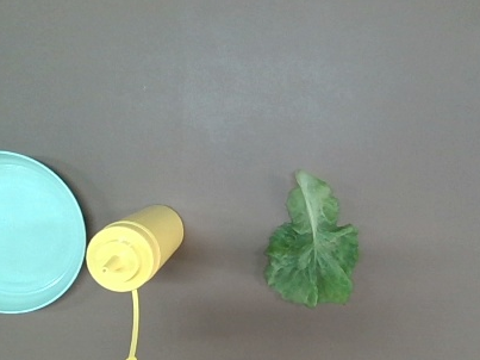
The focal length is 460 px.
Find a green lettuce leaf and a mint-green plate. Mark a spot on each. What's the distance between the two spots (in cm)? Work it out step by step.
Green lettuce leaf: pixel (312, 253), depth ~ 56.3 cm
Mint-green plate: pixel (2, 230), depth ~ 56.7 cm
Difference across the image ~ 38.3 cm
Depth difference = 56.7 - 56.3 = 0.4 cm
Total distance = sqrt(difference across the image**2 + depth difference**2) = sqrt(38.3**2 + 0.4**2) = 38.3 cm
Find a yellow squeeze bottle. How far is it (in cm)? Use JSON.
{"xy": [126, 253], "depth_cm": 40.8}
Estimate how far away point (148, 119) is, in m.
0.55
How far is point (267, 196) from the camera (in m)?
0.57
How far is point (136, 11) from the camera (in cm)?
53.1
